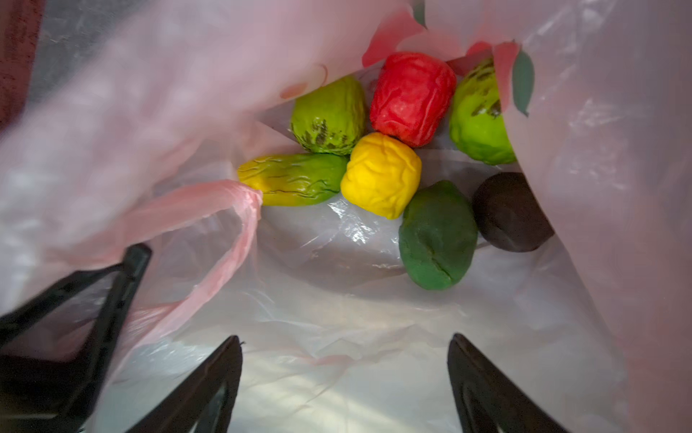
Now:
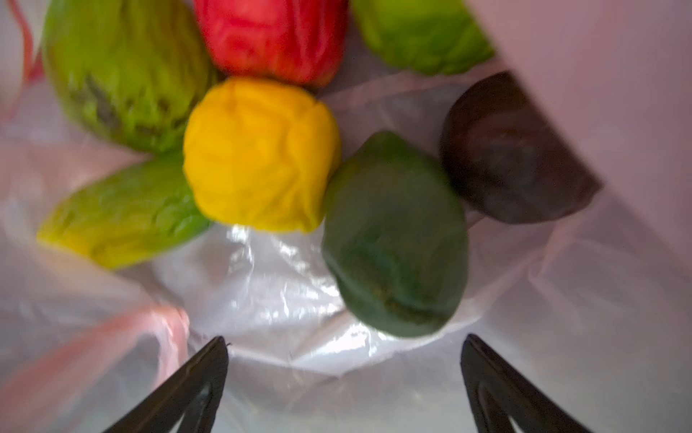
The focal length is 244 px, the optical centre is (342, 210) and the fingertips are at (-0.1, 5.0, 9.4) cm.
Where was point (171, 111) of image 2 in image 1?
[345, 141]
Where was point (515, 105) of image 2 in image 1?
[514, 193]
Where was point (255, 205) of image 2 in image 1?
[378, 197]
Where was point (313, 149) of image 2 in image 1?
[413, 179]
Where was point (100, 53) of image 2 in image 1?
[333, 113]
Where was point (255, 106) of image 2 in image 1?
[393, 152]
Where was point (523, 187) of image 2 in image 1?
[510, 228]
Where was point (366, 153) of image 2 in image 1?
[437, 188]
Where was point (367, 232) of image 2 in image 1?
[433, 224]
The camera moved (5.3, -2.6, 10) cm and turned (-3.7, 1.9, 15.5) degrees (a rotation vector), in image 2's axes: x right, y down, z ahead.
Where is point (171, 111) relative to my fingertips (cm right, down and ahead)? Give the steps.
In image 1: (345, 141)
Lens distortion: small
Corrected for the turn = (345, 141) rotated by (3.7, -1.9, -15.5) degrees = (316, 127)
Shift in x = 316 − 171 = 145 px
Pixels from centre = 316 − 342 = -26 px
Depth = (focal length × move right − pixels from centre × move ahead) ÷ shift = (244 × 5.3 − (-26) × 10) ÷ 145 = (1293.2 − (-260)) ÷ 145 = 1553.2 ÷ 145 = 10.7 cm
Right of the camera ≈ -7.5 cm
Down from the camera ≈ -4.1 cm
From the fingertips = (right, down, depth) − fingertips = (-7.5, -4.1, 10.7) − (-0.1, 5.0, 9.4) = (-7.4, -9.1, 1.3) cm
Would closing now pinch that exact spot? no
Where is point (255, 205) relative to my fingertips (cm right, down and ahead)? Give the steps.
In image 1: (378, 197)
Lens distortion: small
Corrected for the turn = (378, 197) rotated by (3.7, -1.9, -15.5) degrees = (363, 173)
Shift in x = 363 − 255 = 108 px
Pixels from centre = 363 − 342 = 21 px
Depth = (focal length × move right − pixels from centre × move ahead) ÷ shift = (244 × 5.3 − 21 × 10) ÷ 108 = (1293.2 − 210) ÷ 108 = 1083.2 ÷ 108 = 10.0 cm
Right of the camera = (x − centre x) × depth ÷ focal length = (255 − 342) × 10.0 ÷ 244 = -3.6 cm
Down from the camera = (y − centre y) × depth ÷ focal length = (205 − 210) × 10.0 ÷ 244 = -0.2 cm
From the fingertips = (right, down, depth) − fingertips = (-3.6, -0.2, 10.0) − (-0.1, 5.0, 9.4) = (-3.5, -5.2, 0.6) cm
Would closing now pinch that exact spot? no
